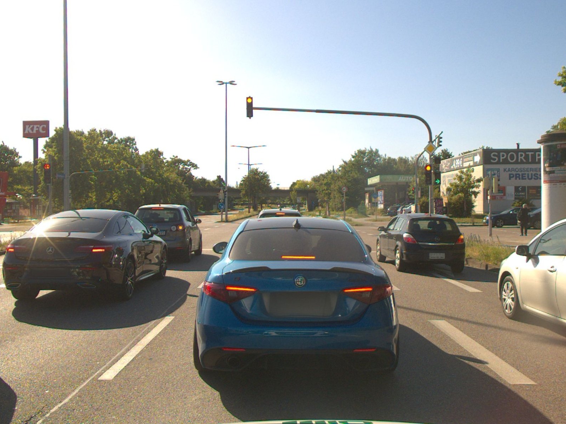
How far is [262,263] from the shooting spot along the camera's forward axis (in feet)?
15.8

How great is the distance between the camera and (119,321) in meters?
7.77

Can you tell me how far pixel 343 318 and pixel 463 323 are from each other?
3.86m

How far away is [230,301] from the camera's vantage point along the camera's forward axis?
4.62 meters

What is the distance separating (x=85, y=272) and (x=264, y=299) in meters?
4.84

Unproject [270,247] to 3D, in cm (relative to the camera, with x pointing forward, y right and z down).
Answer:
(466, -10, 28)

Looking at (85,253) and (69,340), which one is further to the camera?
(85,253)

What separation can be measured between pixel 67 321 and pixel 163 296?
2.26 meters

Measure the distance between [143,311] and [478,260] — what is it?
1078cm

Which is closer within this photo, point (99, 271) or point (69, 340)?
point (69, 340)

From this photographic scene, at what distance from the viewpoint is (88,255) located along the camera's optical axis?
865 centimetres

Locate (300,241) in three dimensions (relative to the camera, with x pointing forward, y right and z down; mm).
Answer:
(4562, 142, 223)

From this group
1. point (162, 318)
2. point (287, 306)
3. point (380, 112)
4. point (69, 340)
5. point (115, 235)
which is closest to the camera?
point (287, 306)

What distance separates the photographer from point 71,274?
8.43 meters

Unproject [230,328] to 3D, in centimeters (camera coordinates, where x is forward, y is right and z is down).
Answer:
(462, -42, 89)

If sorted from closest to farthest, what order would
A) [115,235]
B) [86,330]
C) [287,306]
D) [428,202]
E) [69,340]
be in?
[287,306] → [69,340] → [86,330] → [115,235] → [428,202]

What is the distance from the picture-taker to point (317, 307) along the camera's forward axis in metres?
4.55

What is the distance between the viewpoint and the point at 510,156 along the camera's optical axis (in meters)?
54.7

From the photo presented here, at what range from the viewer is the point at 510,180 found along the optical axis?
181 feet

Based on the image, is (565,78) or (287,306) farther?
(565,78)

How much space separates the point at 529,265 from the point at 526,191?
51475 millimetres

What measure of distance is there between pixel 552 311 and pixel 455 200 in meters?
49.2

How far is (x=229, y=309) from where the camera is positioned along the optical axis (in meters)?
4.62
